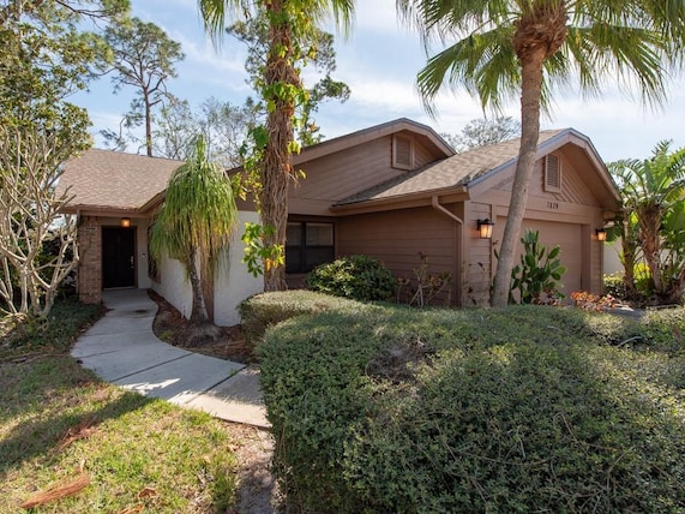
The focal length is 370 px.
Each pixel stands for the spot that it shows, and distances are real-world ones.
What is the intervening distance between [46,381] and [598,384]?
6.08 metres

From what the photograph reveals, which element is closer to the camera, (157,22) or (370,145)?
(370,145)

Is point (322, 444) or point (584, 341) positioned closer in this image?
point (322, 444)

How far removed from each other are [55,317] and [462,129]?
30.9 m

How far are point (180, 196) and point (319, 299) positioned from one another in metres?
3.47

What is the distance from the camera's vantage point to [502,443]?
161 centimetres

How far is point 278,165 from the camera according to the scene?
6.69 m

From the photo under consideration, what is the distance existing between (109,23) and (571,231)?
1811 centimetres

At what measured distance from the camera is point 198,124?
2672cm

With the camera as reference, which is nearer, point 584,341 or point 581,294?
point 584,341

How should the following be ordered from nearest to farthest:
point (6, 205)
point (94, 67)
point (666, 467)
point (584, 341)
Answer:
1. point (666, 467)
2. point (584, 341)
3. point (6, 205)
4. point (94, 67)

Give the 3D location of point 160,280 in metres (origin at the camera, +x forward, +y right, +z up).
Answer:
(12.30, -6.18, -0.79)

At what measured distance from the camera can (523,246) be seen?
31.1 ft

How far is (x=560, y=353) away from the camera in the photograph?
7.91ft

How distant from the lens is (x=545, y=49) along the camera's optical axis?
625 centimetres

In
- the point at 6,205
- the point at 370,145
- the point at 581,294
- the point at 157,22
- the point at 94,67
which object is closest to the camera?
the point at 6,205

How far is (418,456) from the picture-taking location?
1637mm

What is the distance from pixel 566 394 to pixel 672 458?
44 cm

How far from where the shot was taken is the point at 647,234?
390 inches

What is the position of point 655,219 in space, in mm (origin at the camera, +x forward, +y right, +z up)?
(9803, 8311, 1004)

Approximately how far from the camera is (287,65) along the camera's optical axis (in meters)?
6.29

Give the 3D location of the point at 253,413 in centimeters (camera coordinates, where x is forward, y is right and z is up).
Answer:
(399, -97, -171)

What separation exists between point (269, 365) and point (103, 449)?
1.91 meters
